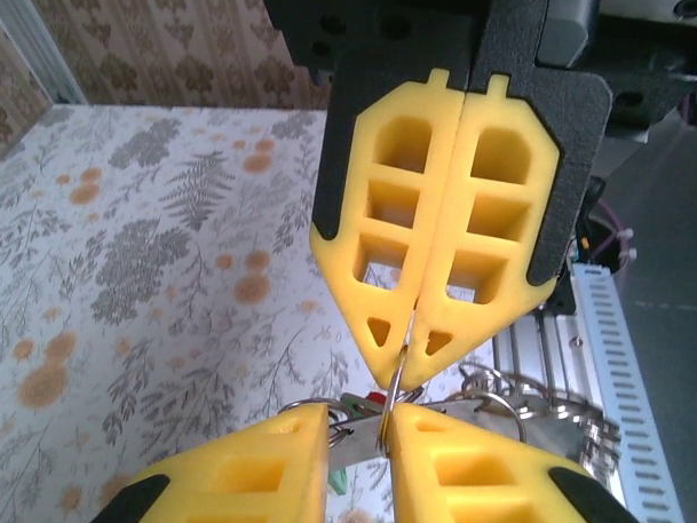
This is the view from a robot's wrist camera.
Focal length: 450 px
Say the depth of the spot at pixel 115,18. -> 69.9 centimetres
Quick sanity check: the green tag @ 340,480 more than 30 centimetres out from the camera? Write 1 for yes and 0 for no. -> 1
What is the true 3D distance from the green tag @ 340,480 to the spot at pixel 230,371? -> 14.8 centimetres
Which one's nearer, the spot at pixel 148,134 or the spot at pixel 531,149? -> The spot at pixel 531,149
I need the actual distance from the spot at pixel 330,31 to the spot at pixel 148,134, not the on-screen one. -> 67.3 centimetres
I'd like the distance from the camera to the spot at pixel 330,31. -> 11.0 centimetres
